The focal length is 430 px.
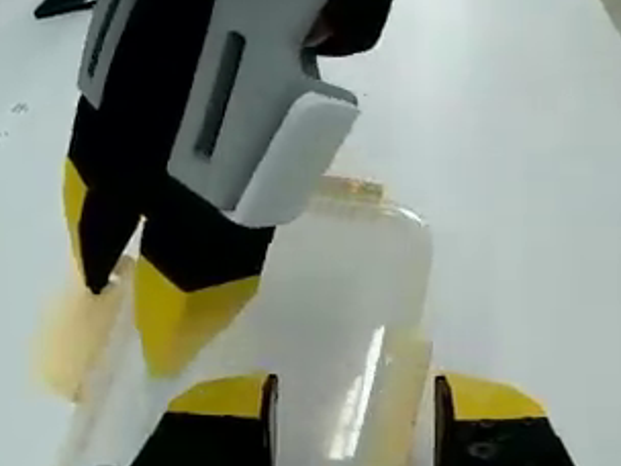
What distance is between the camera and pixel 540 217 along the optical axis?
0.236 meters

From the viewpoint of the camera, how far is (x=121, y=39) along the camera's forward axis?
0.103 m

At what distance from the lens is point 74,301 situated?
0.236 m

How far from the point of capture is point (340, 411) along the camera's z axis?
193 millimetres

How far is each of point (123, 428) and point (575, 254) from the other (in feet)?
0.878

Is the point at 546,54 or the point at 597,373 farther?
the point at 546,54

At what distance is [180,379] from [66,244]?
0.421ft

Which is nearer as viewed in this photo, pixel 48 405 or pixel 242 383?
pixel 242 383

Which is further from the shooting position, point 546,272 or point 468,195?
point 468,195

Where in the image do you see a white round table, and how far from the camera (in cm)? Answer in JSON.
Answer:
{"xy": [528, 182], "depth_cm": 25.1}

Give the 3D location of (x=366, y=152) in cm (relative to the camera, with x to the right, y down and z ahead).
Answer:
(3.6, -5.3, 27.8)

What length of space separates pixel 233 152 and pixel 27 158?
330mm

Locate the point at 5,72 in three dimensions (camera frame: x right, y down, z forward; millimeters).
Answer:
(-384, -178, 407)

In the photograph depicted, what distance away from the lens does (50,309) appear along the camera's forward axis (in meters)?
0.234

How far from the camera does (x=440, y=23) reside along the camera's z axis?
36.0cm

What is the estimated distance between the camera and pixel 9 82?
0.392 metres

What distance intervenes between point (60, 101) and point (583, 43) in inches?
20.28

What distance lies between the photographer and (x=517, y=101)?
293mm
